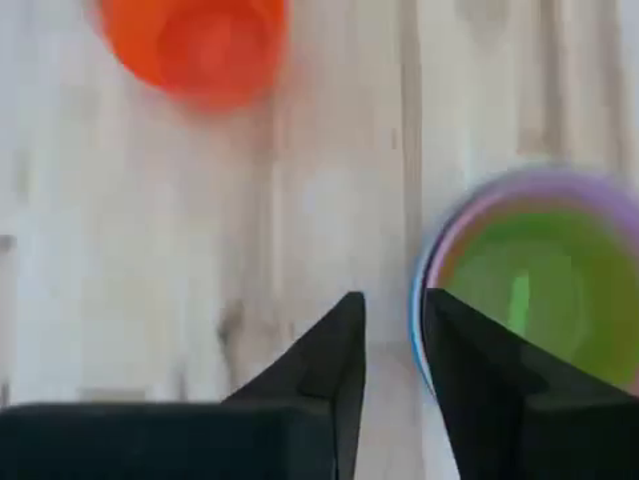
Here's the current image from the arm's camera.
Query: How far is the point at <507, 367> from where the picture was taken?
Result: ~6 cm
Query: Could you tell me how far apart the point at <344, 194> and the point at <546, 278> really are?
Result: ~15 cm
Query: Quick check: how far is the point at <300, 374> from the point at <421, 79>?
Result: ~30 cm
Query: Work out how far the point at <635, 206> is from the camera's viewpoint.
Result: ~23 cm
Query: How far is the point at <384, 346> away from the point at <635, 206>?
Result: ~18 cm
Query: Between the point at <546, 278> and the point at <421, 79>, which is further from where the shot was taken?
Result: the point at <421, 79>
